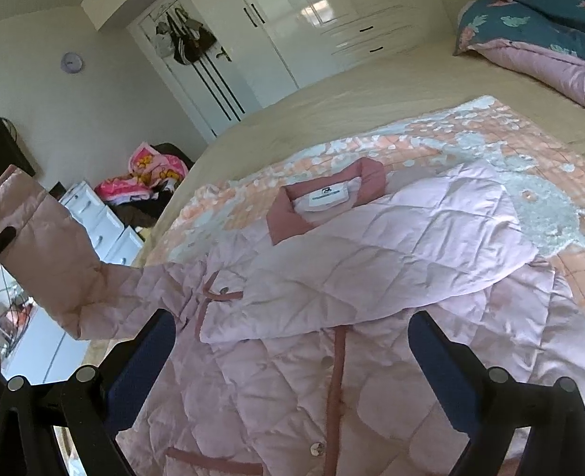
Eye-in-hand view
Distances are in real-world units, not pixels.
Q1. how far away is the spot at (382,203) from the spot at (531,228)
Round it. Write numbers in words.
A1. twenty-one centimetres

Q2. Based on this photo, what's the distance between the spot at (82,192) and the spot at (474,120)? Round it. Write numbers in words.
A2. one hundred eighty centimetres

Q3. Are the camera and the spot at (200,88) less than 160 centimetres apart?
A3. no

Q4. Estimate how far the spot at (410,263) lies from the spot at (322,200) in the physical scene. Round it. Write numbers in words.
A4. twenty-five centimetres

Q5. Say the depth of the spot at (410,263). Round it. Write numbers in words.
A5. twenty-nine centimetres

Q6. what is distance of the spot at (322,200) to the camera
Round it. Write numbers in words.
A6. fifty-two centimetres

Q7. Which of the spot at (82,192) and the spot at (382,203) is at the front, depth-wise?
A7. the spot at (382,203)

